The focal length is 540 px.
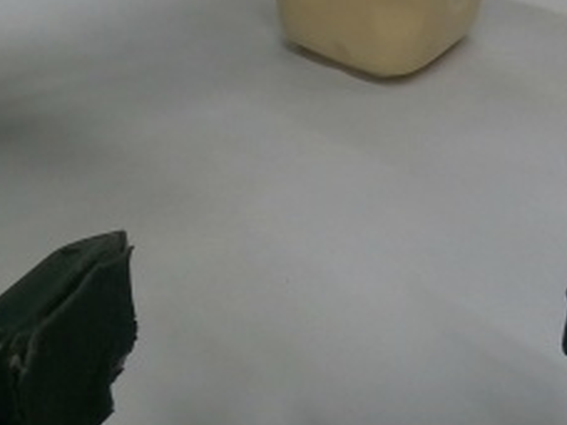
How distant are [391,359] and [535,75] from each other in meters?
0.176

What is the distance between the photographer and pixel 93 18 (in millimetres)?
315

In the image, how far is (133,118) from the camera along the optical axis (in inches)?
9.52

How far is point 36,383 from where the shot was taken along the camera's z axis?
0.065 m

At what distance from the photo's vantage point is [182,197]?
0.667 ft

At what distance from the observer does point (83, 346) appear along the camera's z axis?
7.6 centimetres

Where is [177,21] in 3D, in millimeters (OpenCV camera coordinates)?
(-59, -108, 311)

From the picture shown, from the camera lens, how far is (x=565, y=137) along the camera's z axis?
0.223m

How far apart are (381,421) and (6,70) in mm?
249

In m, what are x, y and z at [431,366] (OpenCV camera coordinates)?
(0.042, 0.043, 0.149)

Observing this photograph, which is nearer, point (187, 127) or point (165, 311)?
point (165, 311)

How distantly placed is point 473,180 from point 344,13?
3.71 inches

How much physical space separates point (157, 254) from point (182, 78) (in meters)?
0.114

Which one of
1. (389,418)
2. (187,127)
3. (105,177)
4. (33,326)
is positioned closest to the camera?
(33,326)

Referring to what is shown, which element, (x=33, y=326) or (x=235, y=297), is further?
(x=235, y=297)

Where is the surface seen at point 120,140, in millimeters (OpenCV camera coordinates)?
(-69, -30, 231)

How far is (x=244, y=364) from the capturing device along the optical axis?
0.152 meters

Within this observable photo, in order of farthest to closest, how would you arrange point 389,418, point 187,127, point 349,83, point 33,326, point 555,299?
1. point 349,83
2. point 187,127
3. point 555,299
4. point 389,418
5. point 33,326

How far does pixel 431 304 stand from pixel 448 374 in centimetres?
2.4

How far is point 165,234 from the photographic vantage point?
190 mm

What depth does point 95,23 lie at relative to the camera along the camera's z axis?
0.312 meters
